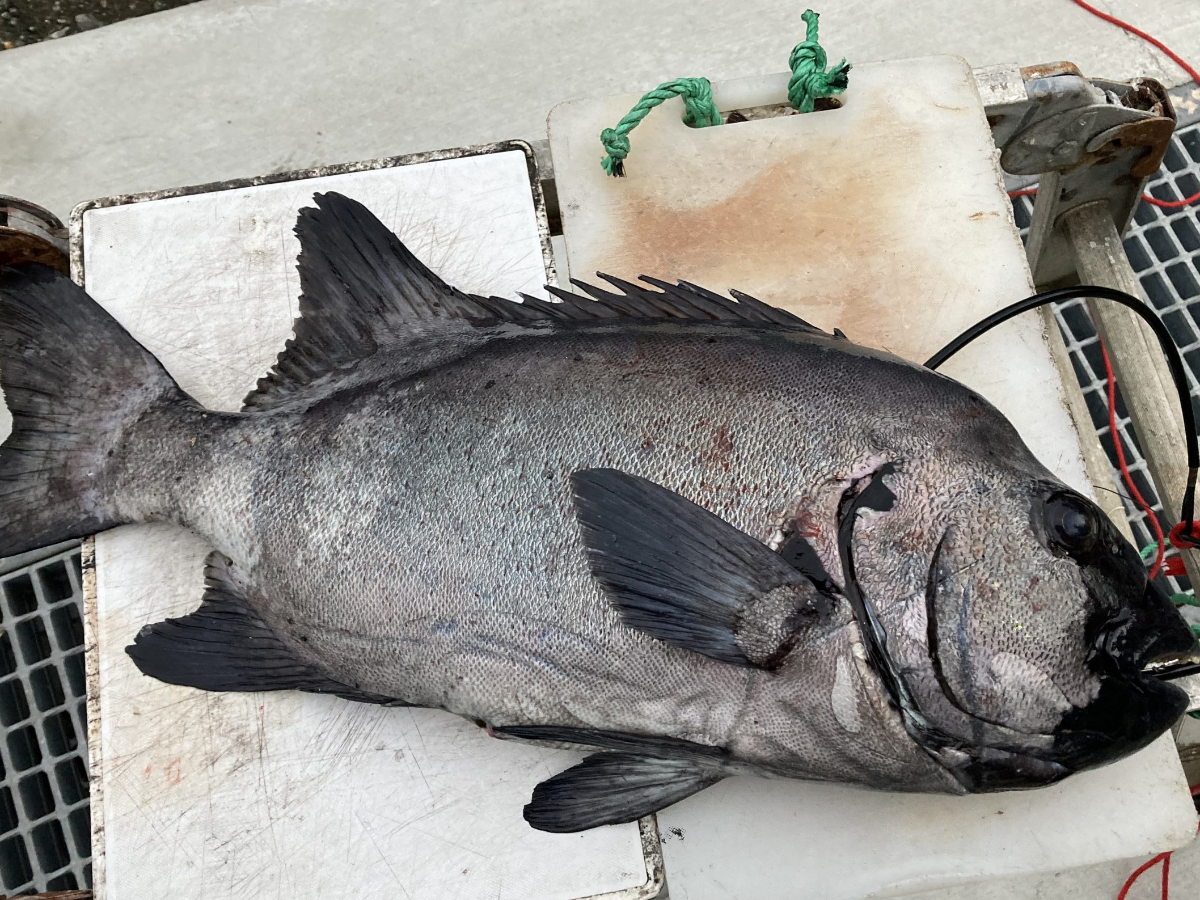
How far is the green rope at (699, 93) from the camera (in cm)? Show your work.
Endpoints: (600, 164), (824, 51)
Actual span ≈ 14.6 cm
Apparent span = √((824 - 600)² + (164 - 51)²) = 251 px
Focal length ≈ 1080 px
Depth = focal length × actual span / apparent span = 1080 × 14.6 / 251 = 62.8 cm
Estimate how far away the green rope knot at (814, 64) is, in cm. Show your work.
Endpoints: (808, 9), (808, 112)
Actual span ≈ 6.0 cm
Apparent span = 112 - 9 = 103 px
Depth = focal length × actual span / apparent span = 1080 × 6.0 / 103 = 62.9 cm
